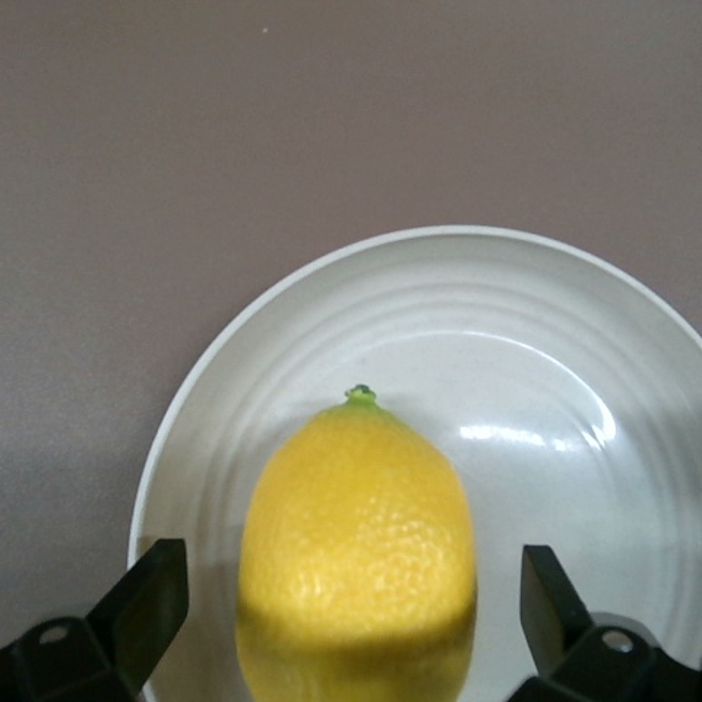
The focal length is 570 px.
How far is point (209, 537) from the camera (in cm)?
16.8
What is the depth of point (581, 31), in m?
0.23
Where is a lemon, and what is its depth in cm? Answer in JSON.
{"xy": [359, 593], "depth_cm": 12.0}
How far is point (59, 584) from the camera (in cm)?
17.3
